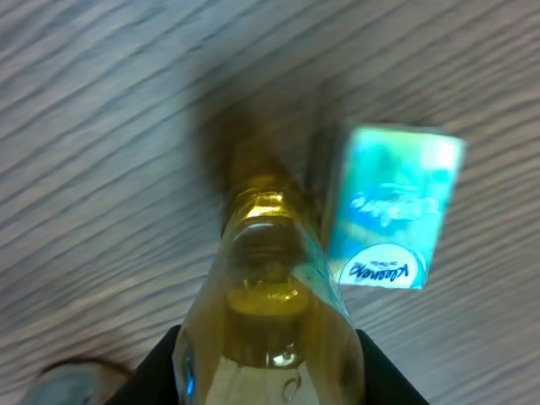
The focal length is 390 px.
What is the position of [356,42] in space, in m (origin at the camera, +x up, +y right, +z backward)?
(0.071, 0.038, -0.172)

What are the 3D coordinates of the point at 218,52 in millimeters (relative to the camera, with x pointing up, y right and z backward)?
(65, -22, -169)

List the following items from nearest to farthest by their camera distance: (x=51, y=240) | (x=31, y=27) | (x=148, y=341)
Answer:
(x=31, y=27)
(x=51, y=240)
(x=148, y=341)

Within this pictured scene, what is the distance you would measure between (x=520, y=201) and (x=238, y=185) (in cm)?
15.0

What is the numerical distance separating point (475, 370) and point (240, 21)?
24.3cm

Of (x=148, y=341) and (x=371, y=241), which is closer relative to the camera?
(x=371, y=241)

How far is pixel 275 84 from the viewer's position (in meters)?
0.175

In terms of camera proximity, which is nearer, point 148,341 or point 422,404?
point 422,404

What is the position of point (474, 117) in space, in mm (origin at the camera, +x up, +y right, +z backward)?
(41, 99, -187)

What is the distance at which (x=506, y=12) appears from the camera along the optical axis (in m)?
0.172

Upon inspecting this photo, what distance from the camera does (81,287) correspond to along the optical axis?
0.657 feet

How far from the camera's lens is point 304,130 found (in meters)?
0.183

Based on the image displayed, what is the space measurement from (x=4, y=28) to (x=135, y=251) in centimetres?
10.9

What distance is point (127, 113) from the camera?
0.174 meters

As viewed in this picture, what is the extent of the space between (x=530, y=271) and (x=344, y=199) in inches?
5.29

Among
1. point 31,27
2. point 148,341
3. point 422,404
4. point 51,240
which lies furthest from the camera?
point 148,341

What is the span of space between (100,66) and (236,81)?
0.058 metres

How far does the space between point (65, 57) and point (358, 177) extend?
133 millimetres

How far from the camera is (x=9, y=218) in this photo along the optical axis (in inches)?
7.32

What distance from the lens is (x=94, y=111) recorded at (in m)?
0.173

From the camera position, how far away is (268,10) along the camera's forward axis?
0.165m

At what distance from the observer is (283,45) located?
170 millimetres

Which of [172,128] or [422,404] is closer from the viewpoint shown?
[422,404]
